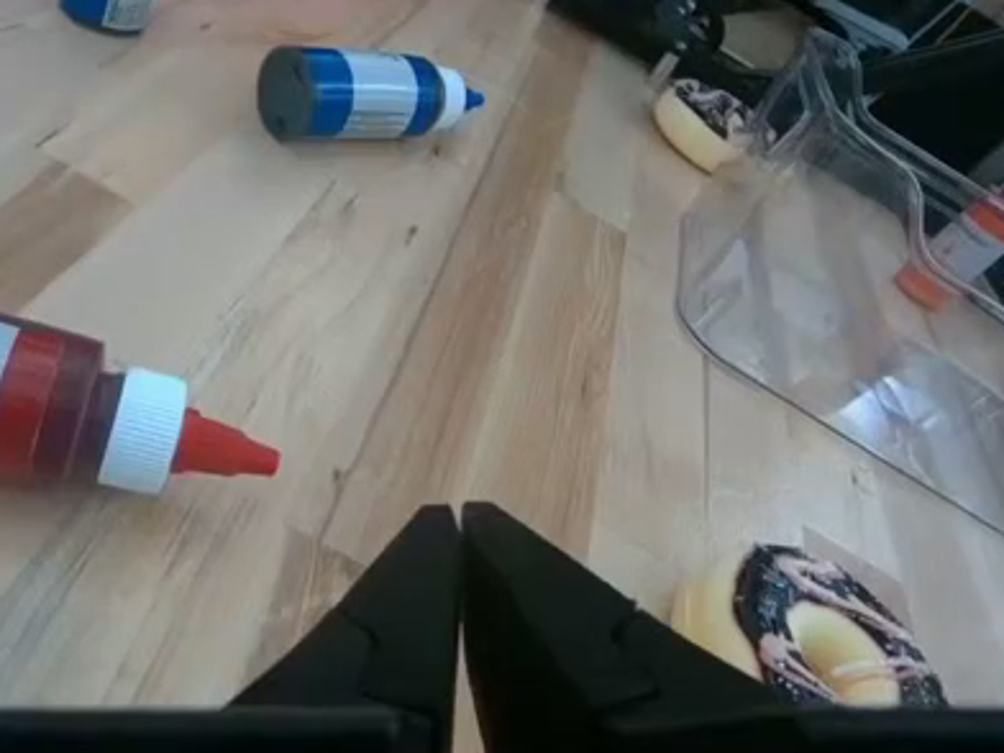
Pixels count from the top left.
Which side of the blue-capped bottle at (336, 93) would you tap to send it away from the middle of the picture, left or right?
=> right
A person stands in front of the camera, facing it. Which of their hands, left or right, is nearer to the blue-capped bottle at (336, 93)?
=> right
